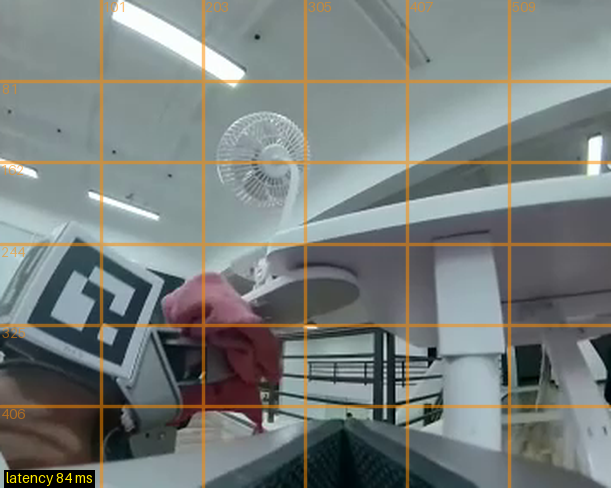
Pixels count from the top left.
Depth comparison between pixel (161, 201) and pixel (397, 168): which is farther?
Pixel (161, 201)

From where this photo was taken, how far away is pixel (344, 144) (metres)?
2.69 m

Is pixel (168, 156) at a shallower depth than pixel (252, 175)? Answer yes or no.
No

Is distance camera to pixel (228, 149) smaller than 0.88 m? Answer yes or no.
Yes

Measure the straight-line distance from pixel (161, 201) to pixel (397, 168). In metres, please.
4.86 m

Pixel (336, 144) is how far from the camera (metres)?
2.81 m

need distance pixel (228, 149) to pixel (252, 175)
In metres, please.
0.05 m

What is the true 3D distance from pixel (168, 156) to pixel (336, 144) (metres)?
2.89 m

